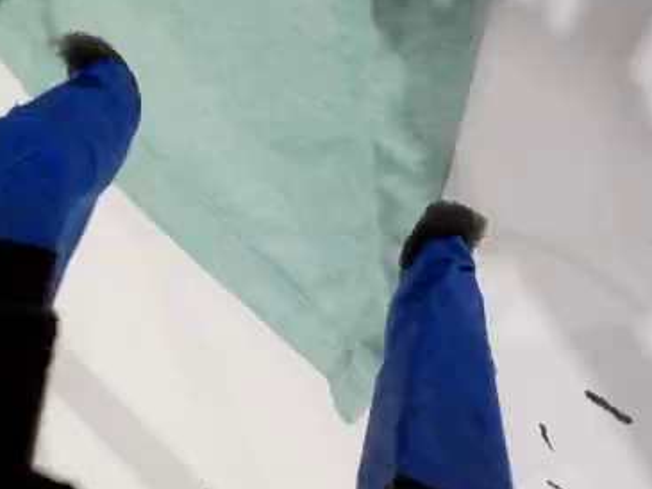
quick check: the point at (599, 43) or the point at (302, 472) closer to cam?
Answer: The point at (599, 43).
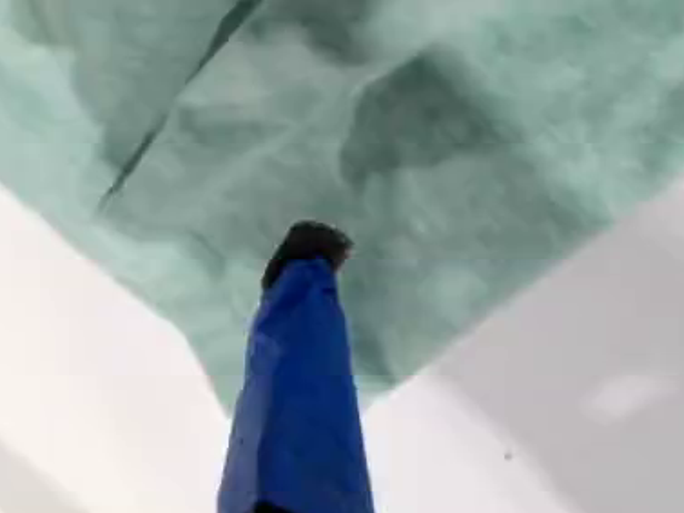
quick check: the point at (601, 232) or the point at (131, 387) closer to cam?
Answer: The point at (601, 232).
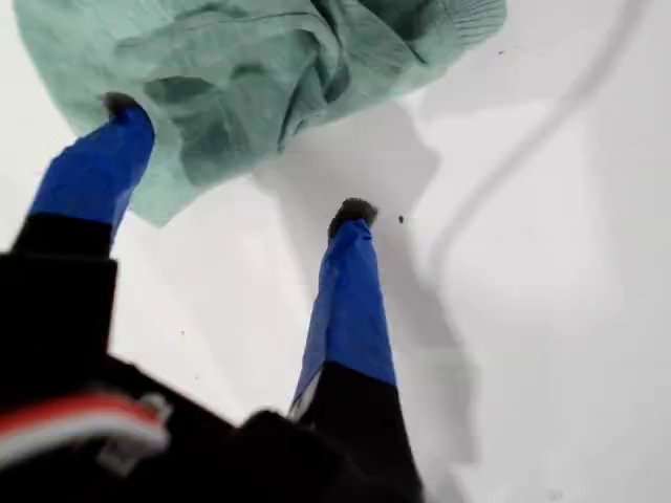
quick check: the point at (548, 378) or the point at (260, 342) closer to cam?
Answer: The point at (548, 378).
